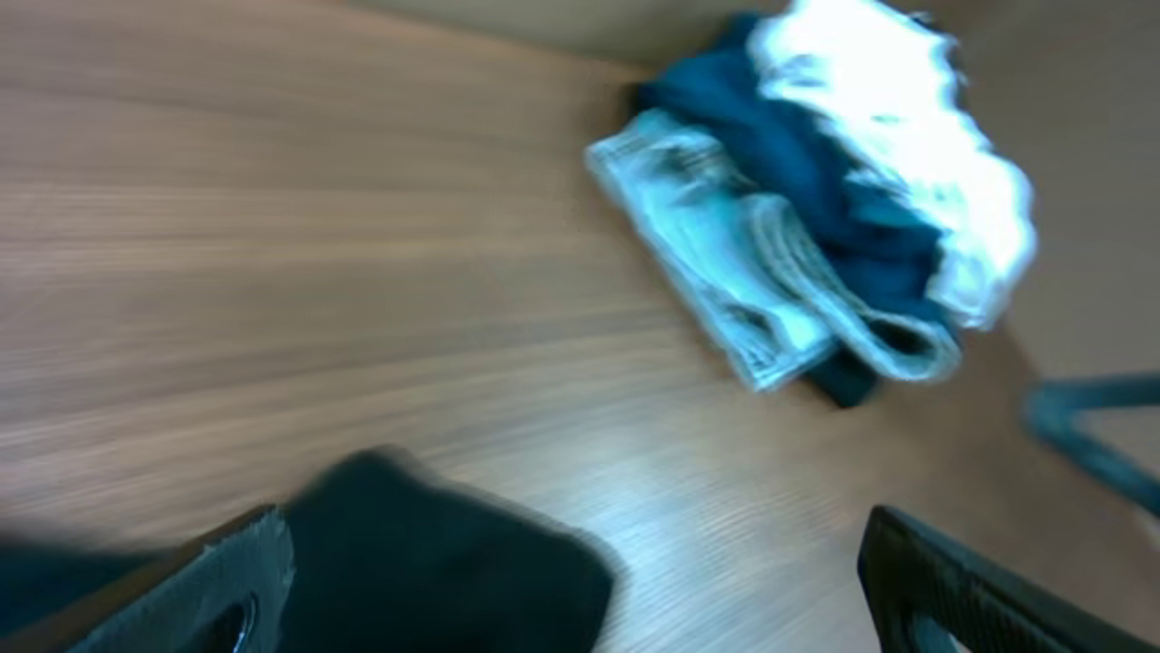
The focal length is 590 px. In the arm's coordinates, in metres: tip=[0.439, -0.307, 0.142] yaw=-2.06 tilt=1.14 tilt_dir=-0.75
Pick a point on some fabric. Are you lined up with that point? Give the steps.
Fabric: at (876, 238)
Going straight down, the gripper lands at: (363, 639)
Error right in the picture ≈ 0.234 m
Error up in the picture ≈ 0.223 m
Picture right, in the arm's axes = (cos(yaw), sin(yaw)) = (cos(-2.06), sin(-2.06)) = (-0.470, -0.883)
Picture up, in the arm's axes = (-sin(yaw), cos(yaw)) = (0.883, -0.470)
Move = error right · picture right + error up · picture up = 0.234 · (-0.470, -0.883) + 0.223 · (0.883, -0.470) = (0.087, -0.311) m
Goal = tip + move = (0.439, -0.307) + (0.087, -0.311) = (0.526, -0.618) m
Distance to move = √(0.087² + (-0.311)²) = 0.323 m
Lined up (within 0.02 m)? 0.323 ≥ 0.02, so no
